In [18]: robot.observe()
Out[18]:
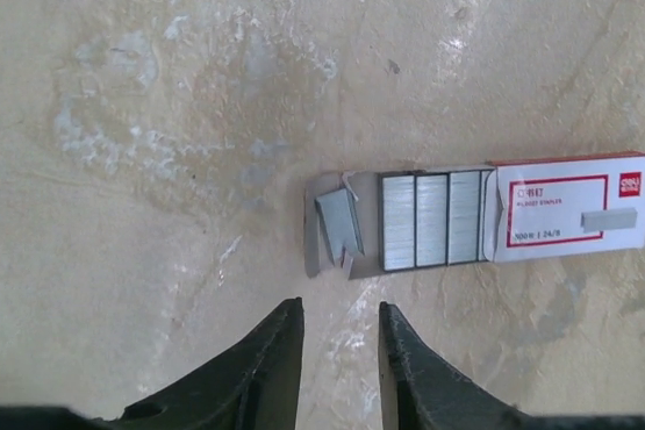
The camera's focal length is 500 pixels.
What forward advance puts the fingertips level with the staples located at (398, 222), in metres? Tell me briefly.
Around 0.047 metres forward.

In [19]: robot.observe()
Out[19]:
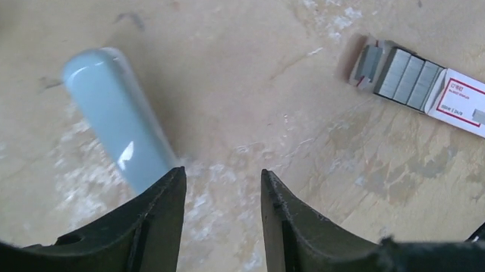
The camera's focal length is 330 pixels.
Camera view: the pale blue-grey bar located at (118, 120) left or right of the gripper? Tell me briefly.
The pale blue-grey bar located at (118, 120)? left.

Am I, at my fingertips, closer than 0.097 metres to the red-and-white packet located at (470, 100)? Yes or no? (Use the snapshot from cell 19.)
no

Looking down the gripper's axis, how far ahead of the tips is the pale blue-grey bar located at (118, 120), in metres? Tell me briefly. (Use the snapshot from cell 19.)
Something like 0.045 metres.

